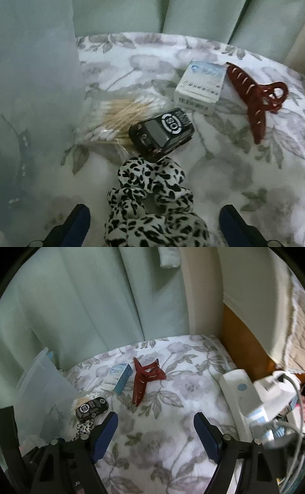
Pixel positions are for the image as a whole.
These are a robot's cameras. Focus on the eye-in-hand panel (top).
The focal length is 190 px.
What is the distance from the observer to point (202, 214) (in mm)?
141

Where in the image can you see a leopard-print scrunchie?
(154,209)

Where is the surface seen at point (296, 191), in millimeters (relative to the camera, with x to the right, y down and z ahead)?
(156, 66, 152)

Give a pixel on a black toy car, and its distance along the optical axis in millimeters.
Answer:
(162,134), 131 millimeters

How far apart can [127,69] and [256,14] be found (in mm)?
214

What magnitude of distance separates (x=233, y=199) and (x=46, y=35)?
19.7cm

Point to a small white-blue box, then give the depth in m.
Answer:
[200, 83], 0.200 m

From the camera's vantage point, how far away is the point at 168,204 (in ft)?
0.41

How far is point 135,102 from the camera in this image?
181 millimetres

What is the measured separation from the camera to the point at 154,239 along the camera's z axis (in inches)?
3.26

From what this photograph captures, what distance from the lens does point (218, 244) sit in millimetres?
125

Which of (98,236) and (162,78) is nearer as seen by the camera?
(98,236)

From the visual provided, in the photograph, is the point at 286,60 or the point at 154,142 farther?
the point at 286,60

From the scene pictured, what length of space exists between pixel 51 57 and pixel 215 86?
0.16 m

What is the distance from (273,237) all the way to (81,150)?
204mm

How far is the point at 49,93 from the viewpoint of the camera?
13.4cm

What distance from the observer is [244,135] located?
19.2cm

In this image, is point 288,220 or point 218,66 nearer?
point 288,220

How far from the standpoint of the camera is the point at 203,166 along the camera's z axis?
0.17 metres

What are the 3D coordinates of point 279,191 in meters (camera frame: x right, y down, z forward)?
(0.130, 0.063, 0.153)
